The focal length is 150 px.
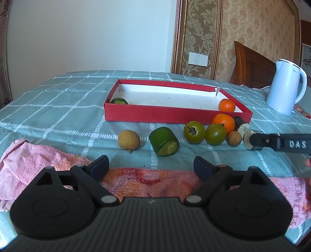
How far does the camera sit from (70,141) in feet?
0.619

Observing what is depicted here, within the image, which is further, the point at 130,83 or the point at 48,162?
the point at 130,83

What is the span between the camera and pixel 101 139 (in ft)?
0.662

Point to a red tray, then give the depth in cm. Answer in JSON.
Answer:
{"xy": [175, 114], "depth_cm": 24.9}

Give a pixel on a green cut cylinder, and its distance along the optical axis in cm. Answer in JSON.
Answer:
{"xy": [164, 141], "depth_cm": 17.0}

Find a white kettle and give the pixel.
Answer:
(285,87)

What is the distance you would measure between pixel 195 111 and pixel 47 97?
384 mm

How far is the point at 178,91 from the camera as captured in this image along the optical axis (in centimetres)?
41.4

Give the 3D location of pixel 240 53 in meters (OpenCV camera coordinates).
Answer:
(0.767, -0.604, 0.975)

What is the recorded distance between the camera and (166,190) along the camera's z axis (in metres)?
0.120

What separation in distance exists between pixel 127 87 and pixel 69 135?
24.0 centimetres

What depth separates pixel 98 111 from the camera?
0.919 feet

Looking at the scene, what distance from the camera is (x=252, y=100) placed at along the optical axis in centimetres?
50.2

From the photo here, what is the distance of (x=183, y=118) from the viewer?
25.4 centimetres

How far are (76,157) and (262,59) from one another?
178.2cm

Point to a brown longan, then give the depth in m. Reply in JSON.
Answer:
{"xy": [128, 139], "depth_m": 0.178}

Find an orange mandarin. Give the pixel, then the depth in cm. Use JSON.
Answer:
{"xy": [226, 105], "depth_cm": 31.0}

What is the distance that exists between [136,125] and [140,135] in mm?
30

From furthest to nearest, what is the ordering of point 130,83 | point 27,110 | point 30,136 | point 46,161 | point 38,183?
1. point 130,83
2. point 27,110
3. point 30,136
4. point 46,161
5. point 38,183

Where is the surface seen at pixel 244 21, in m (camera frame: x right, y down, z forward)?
(0.893, -0.969, 0.913)

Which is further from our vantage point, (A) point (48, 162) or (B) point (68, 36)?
(B) point (68, 36)

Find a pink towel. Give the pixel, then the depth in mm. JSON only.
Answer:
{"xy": [147, 180], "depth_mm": 131}

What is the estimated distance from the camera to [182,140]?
0.218 m
